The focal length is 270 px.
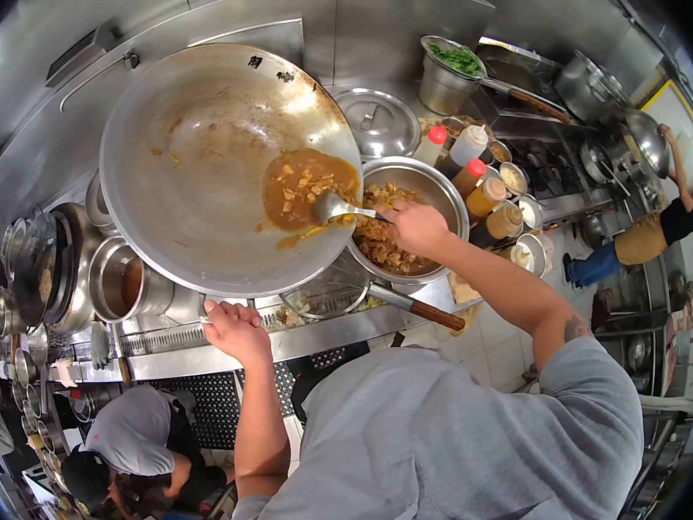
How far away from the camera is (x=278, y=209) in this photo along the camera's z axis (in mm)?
596

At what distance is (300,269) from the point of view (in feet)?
1.642

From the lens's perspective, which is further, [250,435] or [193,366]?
[193,366]

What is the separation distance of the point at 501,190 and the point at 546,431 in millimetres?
574

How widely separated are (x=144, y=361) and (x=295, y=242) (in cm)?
61.3

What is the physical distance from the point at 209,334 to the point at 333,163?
463mm

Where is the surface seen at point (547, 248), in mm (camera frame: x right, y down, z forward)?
(682, -40, 718)

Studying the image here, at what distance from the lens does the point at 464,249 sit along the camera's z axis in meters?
0.423

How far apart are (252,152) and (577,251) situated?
2.216 meters

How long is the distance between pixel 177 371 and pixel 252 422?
1.404 ft

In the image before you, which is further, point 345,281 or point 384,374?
point 345,281

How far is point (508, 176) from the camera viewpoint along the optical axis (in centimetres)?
76.4

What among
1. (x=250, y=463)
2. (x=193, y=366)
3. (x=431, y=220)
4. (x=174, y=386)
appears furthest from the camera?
(x=174, y=386)

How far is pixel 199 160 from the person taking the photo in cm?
50.0

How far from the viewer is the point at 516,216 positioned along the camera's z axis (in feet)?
1.767

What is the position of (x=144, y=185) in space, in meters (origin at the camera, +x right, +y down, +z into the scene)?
(-0.367, -0.138, 0.375)

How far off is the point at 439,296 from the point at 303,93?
63.7 centimetres

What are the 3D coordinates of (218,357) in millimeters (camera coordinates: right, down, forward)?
(-334, 258, 616)

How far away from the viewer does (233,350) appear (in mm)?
334

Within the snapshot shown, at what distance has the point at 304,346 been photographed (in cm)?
65.4

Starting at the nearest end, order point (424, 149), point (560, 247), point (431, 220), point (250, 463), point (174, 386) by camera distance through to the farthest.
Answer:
point (250, 463) < point (431, 220) < point (424, 149) < point (174, 386) < point (560, 247)

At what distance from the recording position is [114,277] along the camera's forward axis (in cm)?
57.0

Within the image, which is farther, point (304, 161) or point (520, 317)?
point (304, 161)
